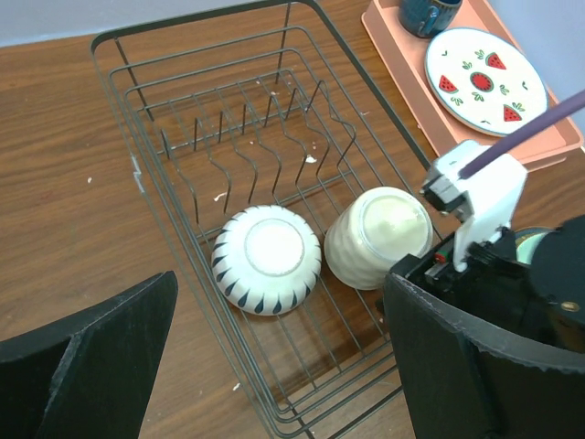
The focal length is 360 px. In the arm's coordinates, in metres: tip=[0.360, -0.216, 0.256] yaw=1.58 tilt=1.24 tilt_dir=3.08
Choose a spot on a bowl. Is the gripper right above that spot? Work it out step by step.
Bowl: at (267, 249)
Spot straight below the gripper: (242, 334)
Error right in the picture ≈ 0.015 m
Error up in the picture ≈ 0.068 m
Picture right, in the arm's axes = (cos(yaw), sin(yaw)) = (cos(1.58), sin(1.58)) = (-0.009, 1.000)
Picture up, in the arm's axes = (-sin(yaw), cos(yaw)) = (-1.000, -0.009)
Move = error right × picture right + error up × picture up = 0.015 × (-0.009, 1.000) + 0.068 × (-1.000, -0.009) = (-0.068, 0.014) m
New position = tip + move = (0.360, -0.216) + (-0.068, 0.014) = (0.292, -0.202) m
Distance to move = √((-0.068)² + 0.014²) = 0.069 m
Lined up (within 0.02 m)? 0.069 ≥ 0.02, so no
